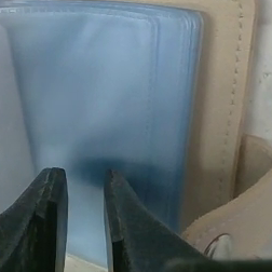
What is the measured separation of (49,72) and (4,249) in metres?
0.075

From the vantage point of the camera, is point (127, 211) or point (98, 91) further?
point (98, 91)

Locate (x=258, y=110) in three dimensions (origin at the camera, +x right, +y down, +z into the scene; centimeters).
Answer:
(3.3, -0.7, 13.0)

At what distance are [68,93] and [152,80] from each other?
28 millimetres

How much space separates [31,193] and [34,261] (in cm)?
3.1

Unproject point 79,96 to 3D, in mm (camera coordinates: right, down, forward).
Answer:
(-18, -12, 145)

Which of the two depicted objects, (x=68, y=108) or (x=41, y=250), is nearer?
(x=41, y=250)

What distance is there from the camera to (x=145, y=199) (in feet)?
0.490

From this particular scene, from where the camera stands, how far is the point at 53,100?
0.487 ft

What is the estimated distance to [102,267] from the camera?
0.584 ft

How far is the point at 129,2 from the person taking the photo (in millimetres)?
130

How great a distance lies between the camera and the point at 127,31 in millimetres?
131

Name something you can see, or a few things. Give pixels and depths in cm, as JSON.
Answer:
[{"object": "opened tan card holder", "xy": [240, 53], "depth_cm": 12.4}]

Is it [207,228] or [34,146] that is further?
[34,146]

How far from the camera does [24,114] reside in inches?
6.10

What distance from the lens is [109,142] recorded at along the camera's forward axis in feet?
0.481

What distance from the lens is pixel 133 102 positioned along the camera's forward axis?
0.138 meters
